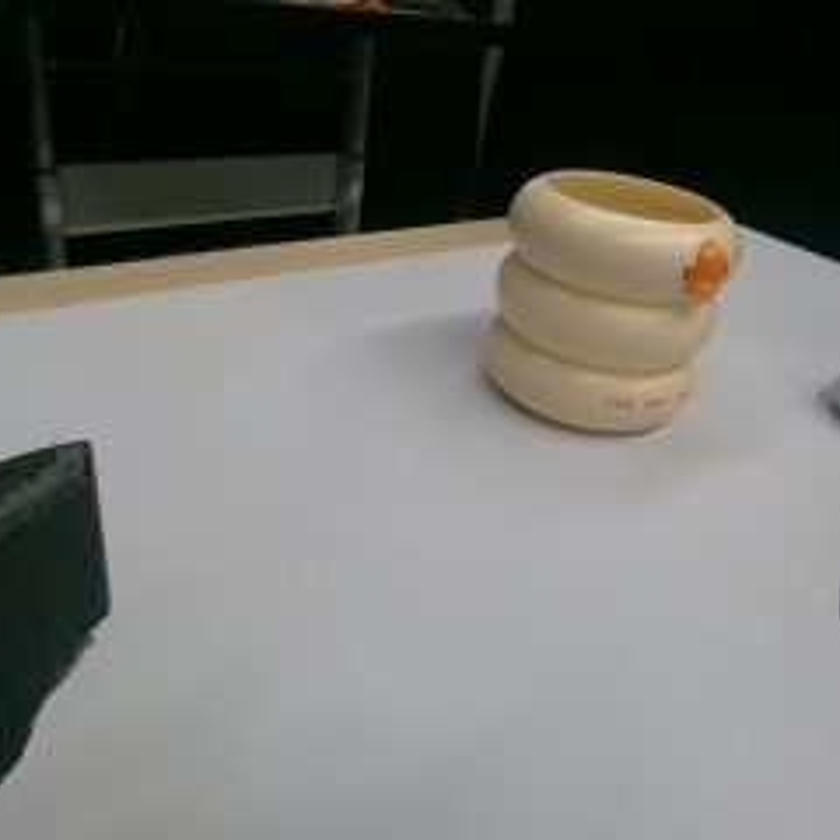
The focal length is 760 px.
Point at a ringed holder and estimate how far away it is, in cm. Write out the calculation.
Location: (614, 302)
Endpoints: (495, 281), (711, 324)
Size in the image = √((711 − 495)² + (324 − 281)²) = 220 px
Real size ≈ 9.7 cm
Depth = focal length × real size / size in the image = 760 × 9.7 / 220 = 33.5 cm
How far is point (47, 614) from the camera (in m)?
0.076
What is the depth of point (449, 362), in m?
0.398
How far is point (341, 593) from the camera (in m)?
0.248
